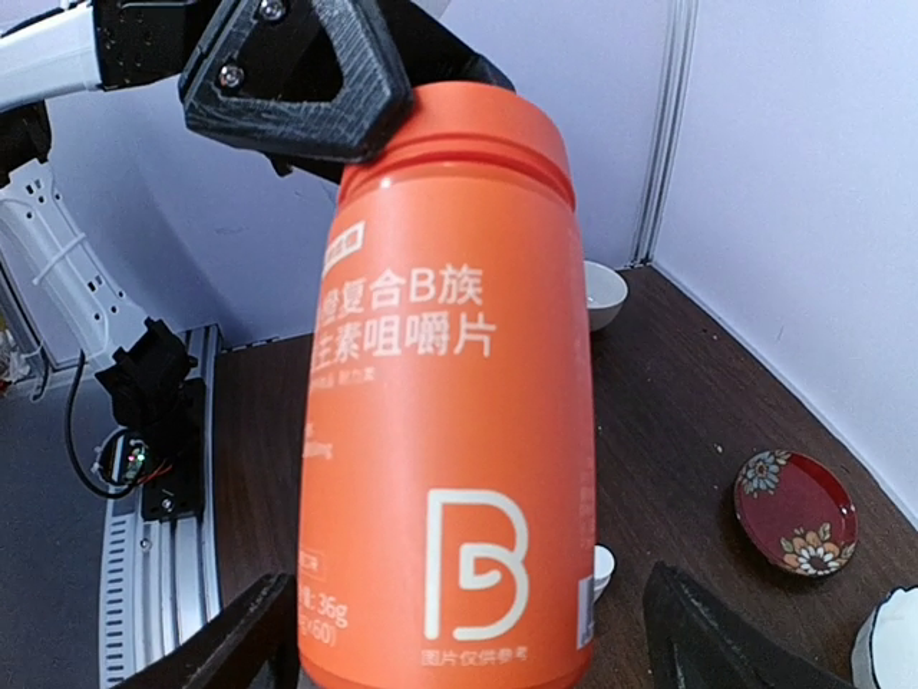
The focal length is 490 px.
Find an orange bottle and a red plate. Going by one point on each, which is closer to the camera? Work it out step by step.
Orange bottle: pixel (448, 523), depth ≈ 5.9 cm
Red plate: pixel (795, 510), depth ≈ 40.8 cm
Comparison: 5.9 < 40.8
Closer to the camera: orange bottle
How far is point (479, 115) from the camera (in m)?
0.080
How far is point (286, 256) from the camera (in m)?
0.620
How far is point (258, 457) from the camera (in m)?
0.471
